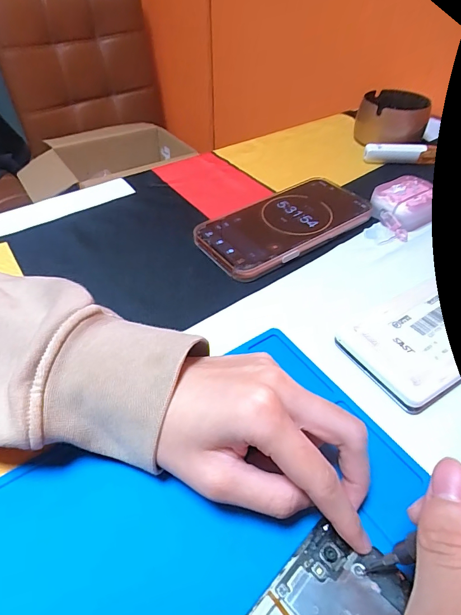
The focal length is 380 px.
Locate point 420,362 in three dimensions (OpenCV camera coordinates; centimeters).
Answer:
(12.1, 3.5, 24.3)

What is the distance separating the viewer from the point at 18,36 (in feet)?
3.178

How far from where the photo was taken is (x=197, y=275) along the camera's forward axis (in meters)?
0.326

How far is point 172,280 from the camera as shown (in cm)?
32.0

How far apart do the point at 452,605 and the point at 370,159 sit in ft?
1.488

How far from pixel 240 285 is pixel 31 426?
0.179 m

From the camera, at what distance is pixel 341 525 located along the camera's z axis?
0.165 meters

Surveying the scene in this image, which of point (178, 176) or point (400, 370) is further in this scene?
point (178, 176)

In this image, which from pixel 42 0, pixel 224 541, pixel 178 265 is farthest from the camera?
pixel 42 0

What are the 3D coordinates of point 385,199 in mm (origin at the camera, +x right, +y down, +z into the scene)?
(147, -103, 365)

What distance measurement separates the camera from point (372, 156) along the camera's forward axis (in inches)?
18.13

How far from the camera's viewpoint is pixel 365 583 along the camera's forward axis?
16.5 centimetres

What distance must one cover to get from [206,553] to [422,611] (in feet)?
0.331

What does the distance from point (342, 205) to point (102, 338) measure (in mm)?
270

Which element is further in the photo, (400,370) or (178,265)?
(178,265)

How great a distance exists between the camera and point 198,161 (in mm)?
452

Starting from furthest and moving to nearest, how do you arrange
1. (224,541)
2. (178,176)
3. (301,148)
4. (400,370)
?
(301,148) > (178,176) > (400,370) > (224,541)

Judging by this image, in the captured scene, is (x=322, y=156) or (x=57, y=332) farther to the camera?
(x=322, y=156)

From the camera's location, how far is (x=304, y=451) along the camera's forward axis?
15.9cm

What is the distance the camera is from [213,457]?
0.171m

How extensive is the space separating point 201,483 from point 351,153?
472mm

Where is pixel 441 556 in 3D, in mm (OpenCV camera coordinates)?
(65, 76, 117)

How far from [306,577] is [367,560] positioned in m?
0.029
